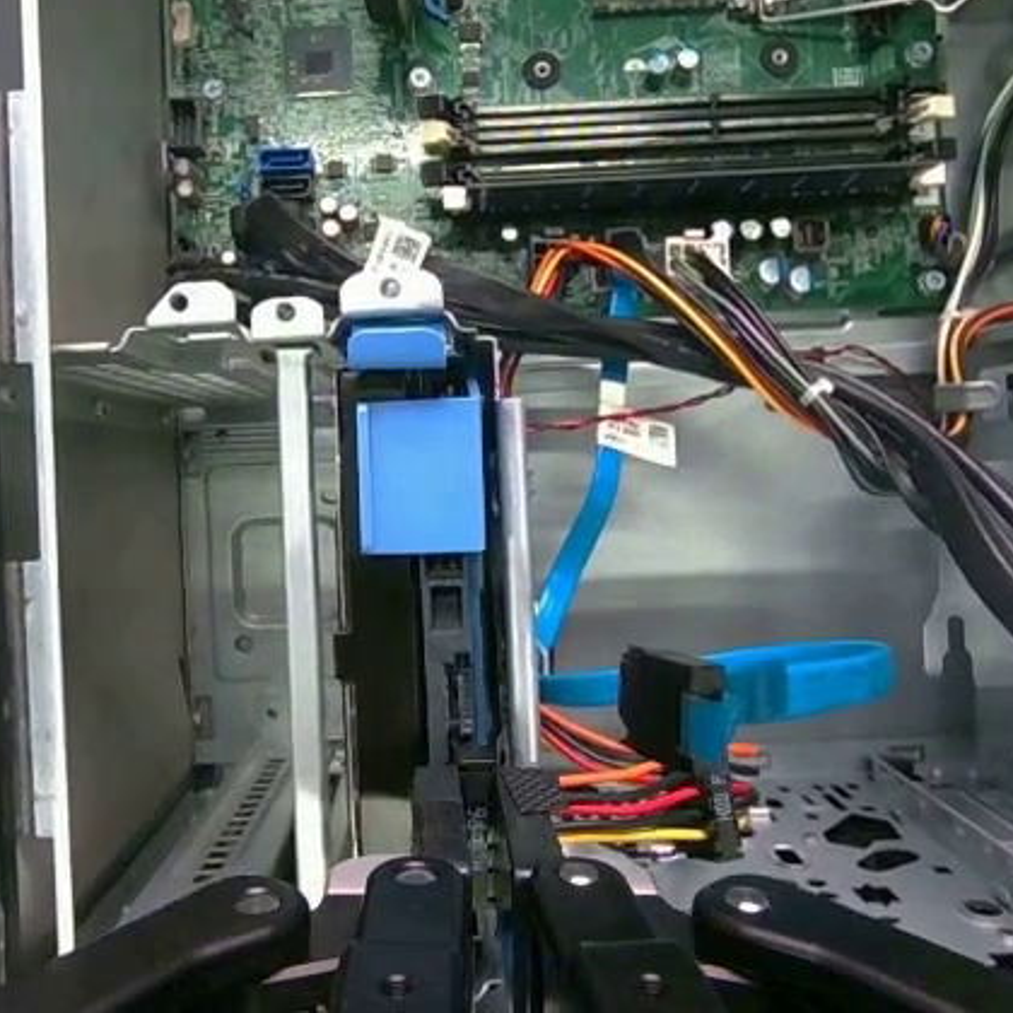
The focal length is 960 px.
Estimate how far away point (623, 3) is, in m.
0.302
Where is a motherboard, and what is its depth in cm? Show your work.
Position in the image: (512, 54)
Endpoints: (170, 84), (937, 84)
Apparent span = 937 − 170 = 767 px
Real span ≈ 24.3 cm
Depth = focal length × real span ÷ apparent span = 960 × 24.3 ÷ 767 = 30.4 cm
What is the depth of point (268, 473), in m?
0.318
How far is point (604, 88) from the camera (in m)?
0.303
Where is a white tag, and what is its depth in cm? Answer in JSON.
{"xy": [647, 440], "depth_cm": 25.8}
